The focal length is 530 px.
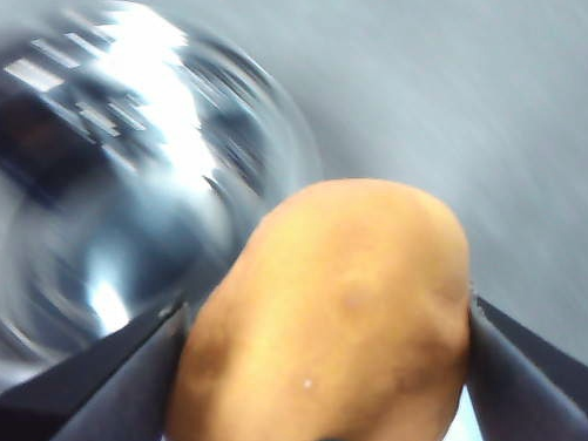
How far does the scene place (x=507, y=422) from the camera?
10.4cm

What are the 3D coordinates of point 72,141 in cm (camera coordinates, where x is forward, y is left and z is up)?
(36.9, 15.1, 5.4)

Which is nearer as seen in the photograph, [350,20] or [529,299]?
[529,299]

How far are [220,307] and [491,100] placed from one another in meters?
0.431

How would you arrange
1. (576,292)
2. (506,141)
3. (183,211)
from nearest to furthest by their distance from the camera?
(183,211) < (576,292) < (506,141)

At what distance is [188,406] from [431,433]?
1.79 inches

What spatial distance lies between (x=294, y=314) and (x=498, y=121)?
0.425 meters

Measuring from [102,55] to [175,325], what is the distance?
27.7 centimetres

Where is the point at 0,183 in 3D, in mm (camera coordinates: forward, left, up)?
(349, 187, 24)

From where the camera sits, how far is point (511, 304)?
0.408 metres

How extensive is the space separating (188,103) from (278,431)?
0.302 meters

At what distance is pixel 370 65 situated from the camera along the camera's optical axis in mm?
480

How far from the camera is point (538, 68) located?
18.95 inches

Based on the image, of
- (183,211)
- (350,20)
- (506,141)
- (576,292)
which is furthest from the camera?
(350,20)

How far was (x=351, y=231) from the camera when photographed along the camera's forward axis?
0.338ft

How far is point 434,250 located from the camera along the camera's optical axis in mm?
108

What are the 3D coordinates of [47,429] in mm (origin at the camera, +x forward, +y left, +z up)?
(77, 34, -29)

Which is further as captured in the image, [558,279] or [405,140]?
[405,140]

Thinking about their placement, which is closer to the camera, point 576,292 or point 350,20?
point 576,292

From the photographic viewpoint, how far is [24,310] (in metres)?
0.340

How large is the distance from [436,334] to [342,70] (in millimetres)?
409

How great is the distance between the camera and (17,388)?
0.088m

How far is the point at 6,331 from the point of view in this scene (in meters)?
0.324
